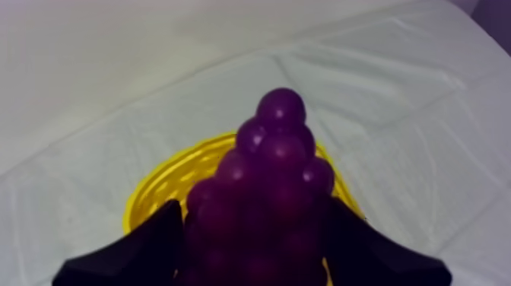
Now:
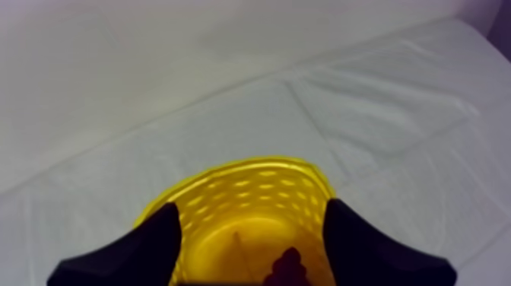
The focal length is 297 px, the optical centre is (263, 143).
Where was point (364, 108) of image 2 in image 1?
[352, 81]
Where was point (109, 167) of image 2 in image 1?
[95, 148]
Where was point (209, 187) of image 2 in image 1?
[203, 160]
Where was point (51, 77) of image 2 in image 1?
[34, 57]
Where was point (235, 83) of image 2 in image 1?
[221, 58]
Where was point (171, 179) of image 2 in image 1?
[160, 156]
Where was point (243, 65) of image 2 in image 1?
[230, 40]
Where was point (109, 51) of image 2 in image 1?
[95, 27]
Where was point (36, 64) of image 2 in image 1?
[20, 44]
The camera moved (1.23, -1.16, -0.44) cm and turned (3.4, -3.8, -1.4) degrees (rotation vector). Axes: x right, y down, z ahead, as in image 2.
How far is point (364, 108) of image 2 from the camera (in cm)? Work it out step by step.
Match in image 1: (352, 81)
Lens distortion: small
Without the rotation = (352, 81) rotated by (-3.4, 3.8, 1.4) degrees = (374, 100)
Shift in x = 374 - 364 = 10 px
Pixels from centre = 374 - 263 = 111 px
Depth = (focal length * move right - pixels from centre * move ahead) / shift = (297 * 1.23 - 111 * (-0.44)) / 10 = (365.31 - (-48.84)) / 10 = 414.15 / 10 = 41.4 cm
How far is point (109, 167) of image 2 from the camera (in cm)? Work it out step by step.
Match in image 1: (95, 148)
Lens distortion: too large to triangulate
Depth by eye ≈ 39.0 cm
